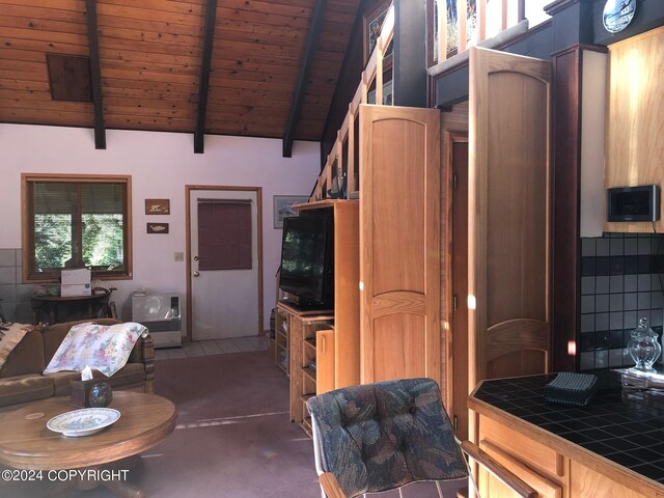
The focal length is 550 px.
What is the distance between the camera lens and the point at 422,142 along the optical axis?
312 centimetres

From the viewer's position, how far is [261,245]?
7449 millimetres

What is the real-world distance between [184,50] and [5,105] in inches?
82.9

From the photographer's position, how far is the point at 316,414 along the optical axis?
1754mm

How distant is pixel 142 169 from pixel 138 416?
15.2 feet

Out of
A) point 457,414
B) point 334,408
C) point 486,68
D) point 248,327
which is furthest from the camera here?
point 248,327

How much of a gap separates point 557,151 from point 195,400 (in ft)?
11.6

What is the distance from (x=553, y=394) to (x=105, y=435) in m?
2.02

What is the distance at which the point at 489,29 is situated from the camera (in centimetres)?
355

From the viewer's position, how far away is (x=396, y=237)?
3.08 meters

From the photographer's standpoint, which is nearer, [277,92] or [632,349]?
[632,349]

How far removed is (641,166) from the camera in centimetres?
204

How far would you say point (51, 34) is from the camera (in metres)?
5.67

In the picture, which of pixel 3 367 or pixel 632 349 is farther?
pixel 3 367

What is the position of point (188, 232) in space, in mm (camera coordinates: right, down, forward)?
(-1861, -208, 7082)

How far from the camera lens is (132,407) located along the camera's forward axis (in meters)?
3.01

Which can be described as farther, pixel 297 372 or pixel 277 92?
pixel 277 92

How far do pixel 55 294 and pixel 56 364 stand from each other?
95.7 inches

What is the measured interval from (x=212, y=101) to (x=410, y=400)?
564cm

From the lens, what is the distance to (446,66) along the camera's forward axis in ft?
10.3

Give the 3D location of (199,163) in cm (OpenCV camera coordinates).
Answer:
(-173, -112, 713)

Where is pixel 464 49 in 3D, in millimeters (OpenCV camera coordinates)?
(756, -1141, 3123)

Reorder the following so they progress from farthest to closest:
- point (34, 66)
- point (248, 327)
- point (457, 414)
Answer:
point (248, 327) → point (34, 66) → point (457, 414)
